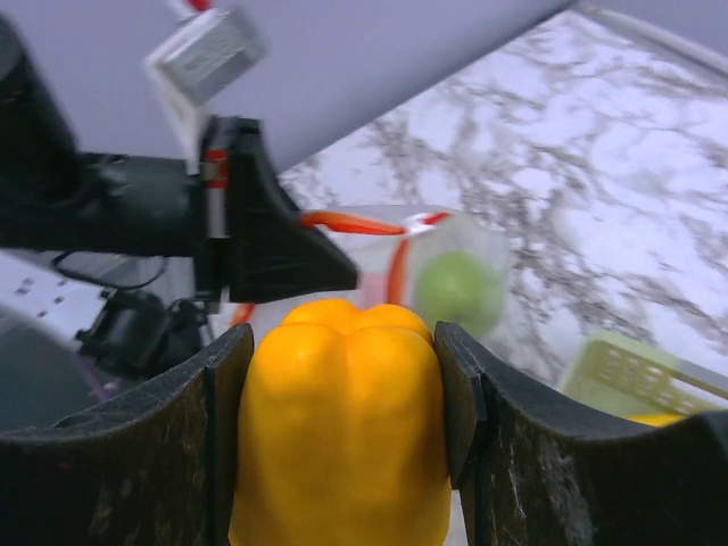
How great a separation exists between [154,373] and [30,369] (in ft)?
1.035

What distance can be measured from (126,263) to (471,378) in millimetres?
747

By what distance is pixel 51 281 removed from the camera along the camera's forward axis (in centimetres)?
43.1

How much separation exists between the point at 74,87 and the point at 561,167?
2.013ft

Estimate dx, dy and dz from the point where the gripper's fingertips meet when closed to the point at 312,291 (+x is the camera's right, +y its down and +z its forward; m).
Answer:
(-0.029, -0.007, 0.147)

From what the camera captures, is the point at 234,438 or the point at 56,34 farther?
the point at 56,34

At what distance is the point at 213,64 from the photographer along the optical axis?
190mm

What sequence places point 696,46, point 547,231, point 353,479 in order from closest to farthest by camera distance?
point 353,479
point 547,231
point 696,46

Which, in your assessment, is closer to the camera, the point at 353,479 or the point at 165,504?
the point at 165,504

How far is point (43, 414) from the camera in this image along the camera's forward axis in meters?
0.603

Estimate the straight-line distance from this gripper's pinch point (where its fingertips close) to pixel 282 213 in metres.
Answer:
0.125

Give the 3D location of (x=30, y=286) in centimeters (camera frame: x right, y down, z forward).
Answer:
(-31.9, 1.0, 42.0)

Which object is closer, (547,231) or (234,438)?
(234,438)

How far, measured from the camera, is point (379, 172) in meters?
0.644

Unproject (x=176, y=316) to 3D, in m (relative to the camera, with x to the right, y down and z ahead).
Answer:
(-0.244, 0.054, 0.574)

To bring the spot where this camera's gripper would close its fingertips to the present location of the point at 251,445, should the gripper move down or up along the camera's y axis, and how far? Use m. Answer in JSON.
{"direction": "down", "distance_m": 0.023}

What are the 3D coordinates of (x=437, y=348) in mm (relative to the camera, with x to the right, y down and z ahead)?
(21, 22, 133)

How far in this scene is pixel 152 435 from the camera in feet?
0.244

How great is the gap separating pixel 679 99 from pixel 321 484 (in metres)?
0.648

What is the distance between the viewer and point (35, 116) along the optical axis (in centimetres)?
18.0

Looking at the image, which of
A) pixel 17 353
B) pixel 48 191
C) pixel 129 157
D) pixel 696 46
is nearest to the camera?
pixel 48 191

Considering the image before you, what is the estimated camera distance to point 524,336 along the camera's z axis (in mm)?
453

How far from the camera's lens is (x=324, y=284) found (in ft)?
0.972

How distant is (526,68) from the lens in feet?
2.170

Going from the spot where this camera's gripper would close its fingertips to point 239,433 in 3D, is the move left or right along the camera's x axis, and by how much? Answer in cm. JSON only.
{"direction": "left", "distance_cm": 2.6}

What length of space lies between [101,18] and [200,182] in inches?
17.82

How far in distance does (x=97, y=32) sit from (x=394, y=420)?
0.619 meters
